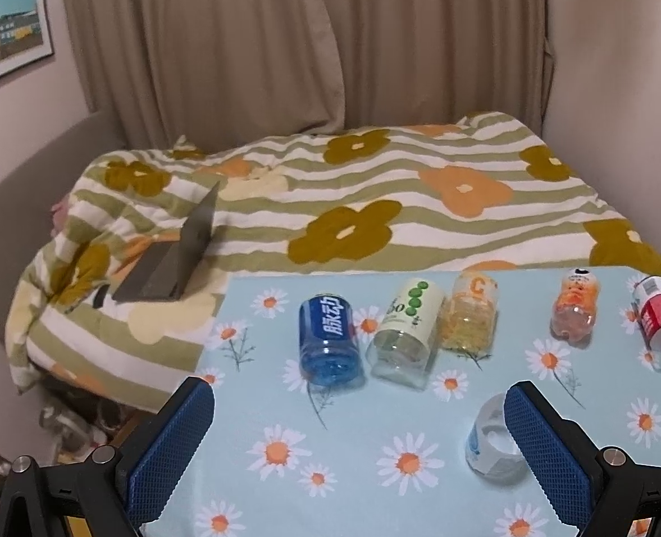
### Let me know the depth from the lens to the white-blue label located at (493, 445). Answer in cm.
23.0 centimeters

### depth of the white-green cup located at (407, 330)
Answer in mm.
342 millimeters

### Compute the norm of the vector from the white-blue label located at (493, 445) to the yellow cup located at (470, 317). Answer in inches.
5.9 inches

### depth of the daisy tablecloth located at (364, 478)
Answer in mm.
287 millimeters

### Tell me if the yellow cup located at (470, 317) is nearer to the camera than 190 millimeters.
no

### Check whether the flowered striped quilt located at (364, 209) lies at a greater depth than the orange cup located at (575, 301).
yes

